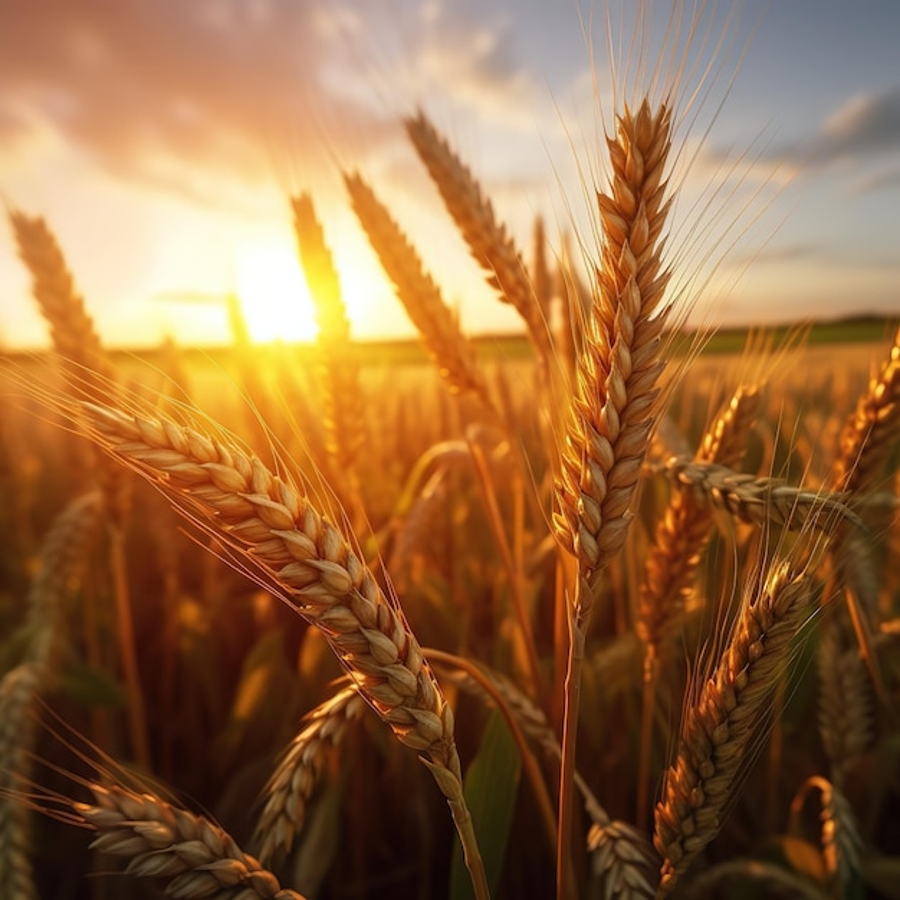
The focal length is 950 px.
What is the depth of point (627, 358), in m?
0.183
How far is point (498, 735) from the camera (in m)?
0.253
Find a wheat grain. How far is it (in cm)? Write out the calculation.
Pixel: (620, 347)
Edge pixels: (581, 614), (646, 101)
Size in pixels = √((646 - 581)² + (614 - 101)²) = 517 px
Actual size ≈ 10.1 cm
Distance = focal length · actual size / size in pixels = 950 · 10.1 / 517 = 18.6 cm
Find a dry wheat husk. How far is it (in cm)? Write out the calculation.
Pixel: (726, 719)
Edge pixels: (660, 892), (790, 564)
Size in pixels = √((790 - 660)² + (892 - 564)²) = 353 px
Actual size ≈ 7.3 cm
Distance = focal length · actual size / size in pixels = 950 · 7.3 / 353 = 19.6 cm
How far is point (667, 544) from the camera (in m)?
0.248
